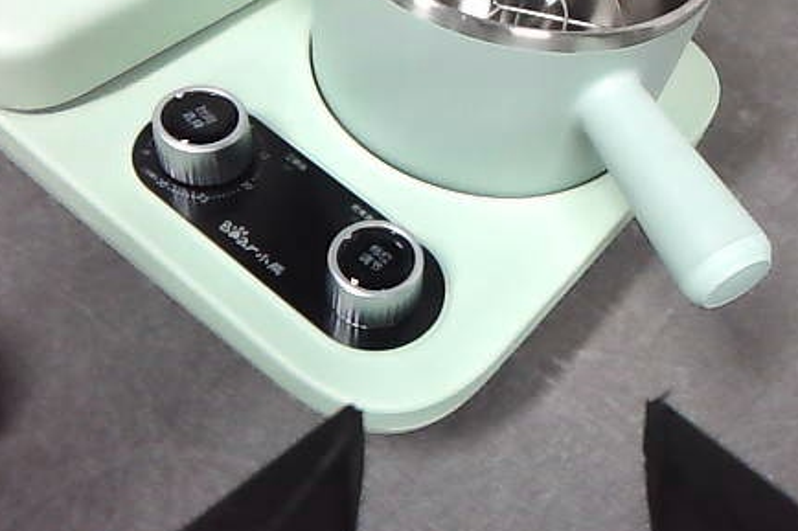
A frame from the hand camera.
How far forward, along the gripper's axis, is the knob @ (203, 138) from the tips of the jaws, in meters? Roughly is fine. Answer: 0.18 m along the approach axis.
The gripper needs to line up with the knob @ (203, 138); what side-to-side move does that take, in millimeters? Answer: For the knob @ (203, 138): 107 mm left.
